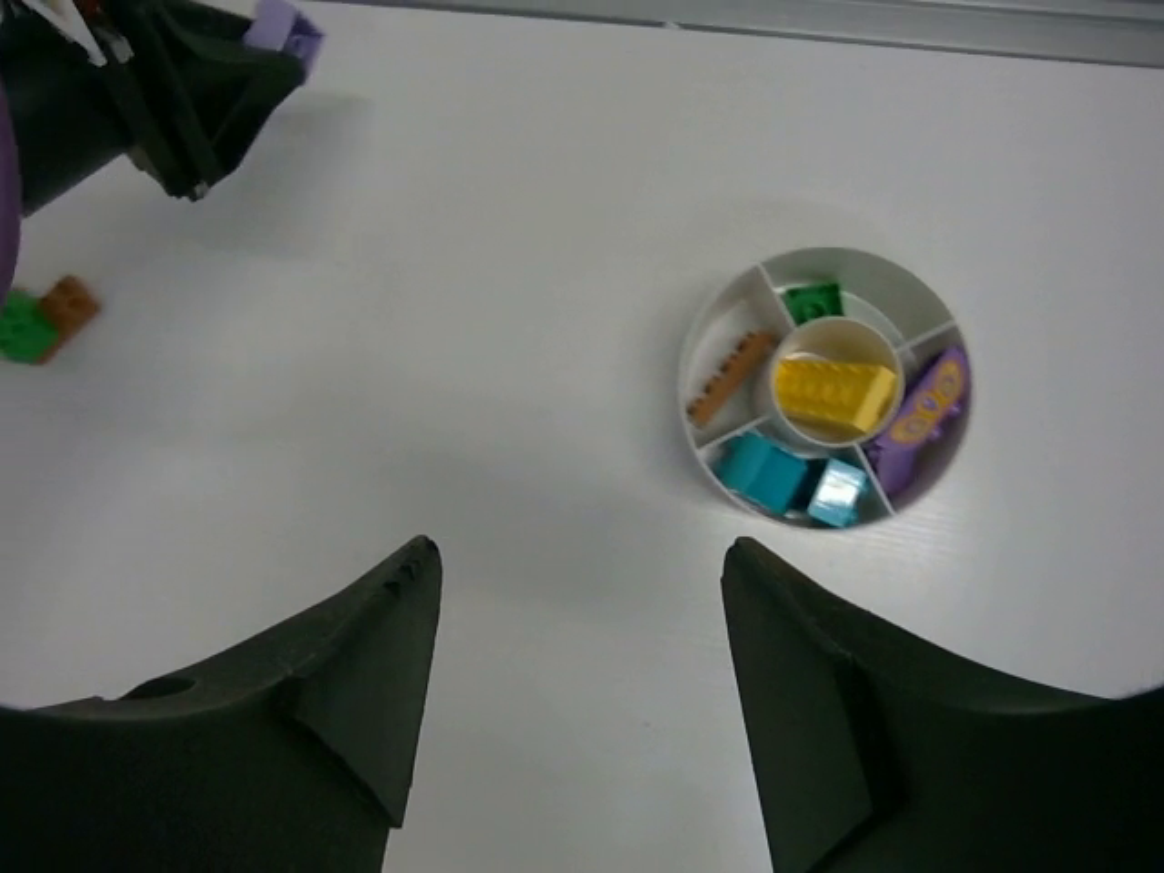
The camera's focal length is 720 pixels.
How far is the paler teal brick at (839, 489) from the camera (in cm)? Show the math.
Real span: about 3.2 cm
Opposite edges: (826, 525), (849, 465)
Span in the image = sqrt((849 - 826)^2 + (525 - 465)^2) = 64 px
Depth = focal length * real span / span in the image = 720 * 3.2 / 64 = 36.0 cm
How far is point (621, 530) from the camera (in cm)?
46.1
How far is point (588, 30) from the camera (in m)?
0.480
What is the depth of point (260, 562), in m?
0.484
